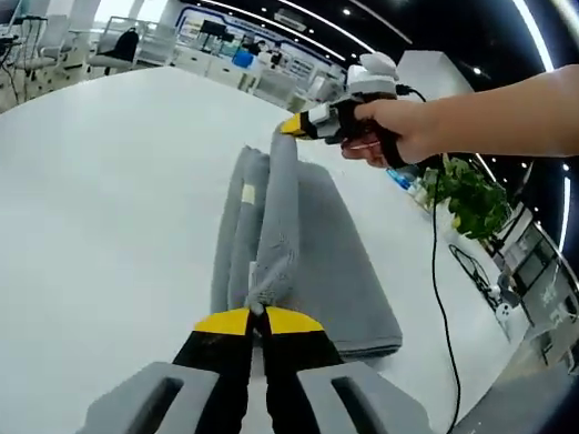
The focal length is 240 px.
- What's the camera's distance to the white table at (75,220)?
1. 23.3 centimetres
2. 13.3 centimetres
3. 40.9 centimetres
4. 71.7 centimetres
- 2
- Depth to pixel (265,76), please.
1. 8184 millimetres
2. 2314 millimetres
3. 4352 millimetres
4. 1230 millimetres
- 2
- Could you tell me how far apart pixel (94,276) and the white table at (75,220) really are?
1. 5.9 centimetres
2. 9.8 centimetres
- 1
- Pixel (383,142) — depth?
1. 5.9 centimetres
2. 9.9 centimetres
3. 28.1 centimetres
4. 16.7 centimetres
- 3
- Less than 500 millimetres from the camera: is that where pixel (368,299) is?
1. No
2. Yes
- 2
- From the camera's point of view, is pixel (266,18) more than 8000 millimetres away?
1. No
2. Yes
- 1
